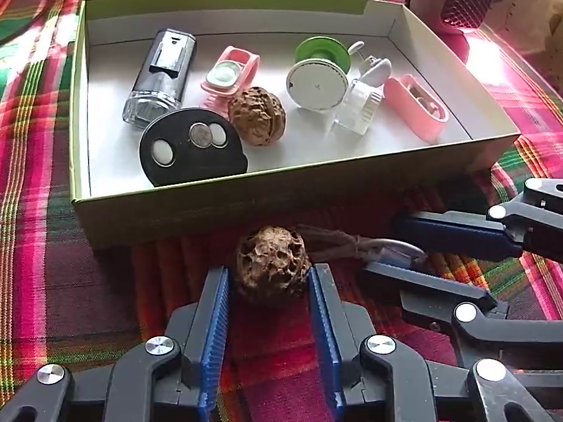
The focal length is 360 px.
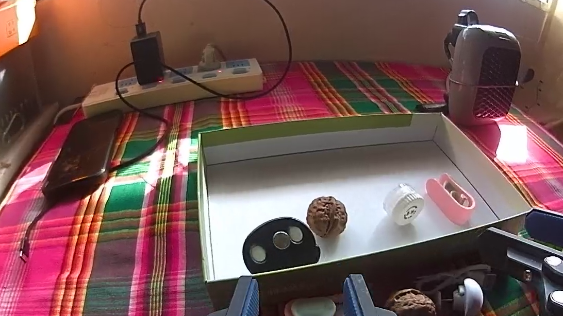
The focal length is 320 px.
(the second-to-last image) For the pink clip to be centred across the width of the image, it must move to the left.
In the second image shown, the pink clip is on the right.
